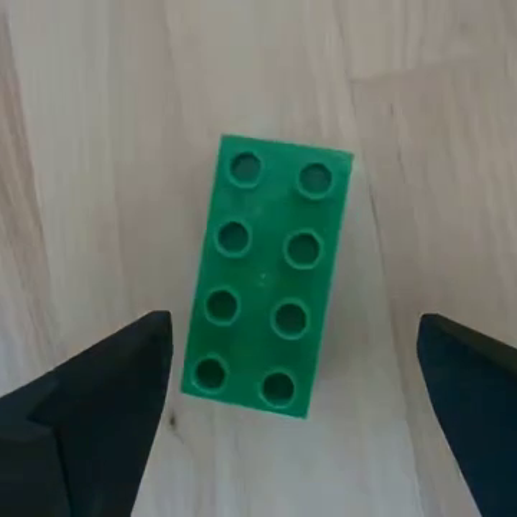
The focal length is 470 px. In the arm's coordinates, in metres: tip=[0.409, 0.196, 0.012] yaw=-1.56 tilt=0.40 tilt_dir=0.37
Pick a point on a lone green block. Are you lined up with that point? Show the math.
Lone green block: pixel (264, 276)
Spot straight below the gripper: (295, 334)
Offset right in the image ≈ -0.007 m
Offset up in the image ≈ 0.013 m
Image right, in the arm's axes = (cos(yaw), sin(yaw)) = (cos(-1.56), sin(-1.56)) = (0.011, -1.000)
Image up, in the arm's axes = (-sin(yaw), cos(yaw)) = (1.000, 0.011)
Move = offset right × image right + offset up × image up = -0.007 × (0.011, -1.000) + 0.013 × (1.000, 0.011) = (0.013, 0.007) m
Goal = tip + move = (0.409, 0.196) + (0.013, 0.007) = (0.422, 0.203) m
Distance to move = √(0.013² + 0.007²) = 0.015 m
Lined up (within 0.02 m)? 0.015 < 0.02, so yes
